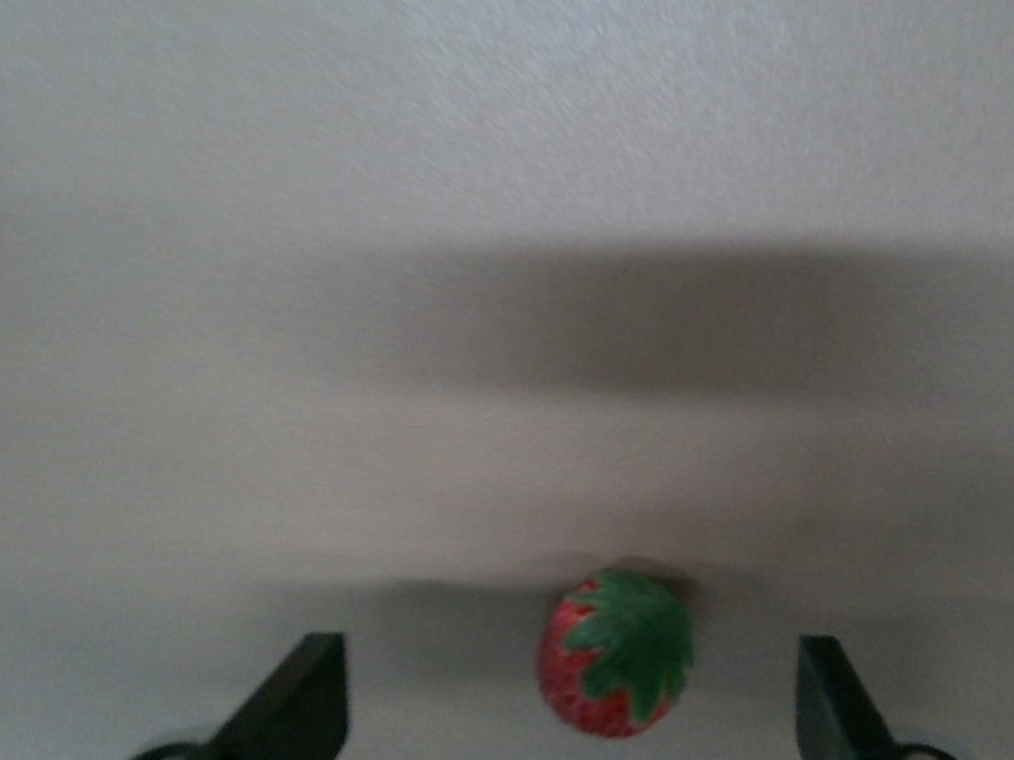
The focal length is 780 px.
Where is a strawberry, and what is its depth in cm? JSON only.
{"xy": [613, 661], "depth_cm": 14.8}
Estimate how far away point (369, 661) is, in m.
0.18
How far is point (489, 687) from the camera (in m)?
0.18
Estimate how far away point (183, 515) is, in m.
0.17
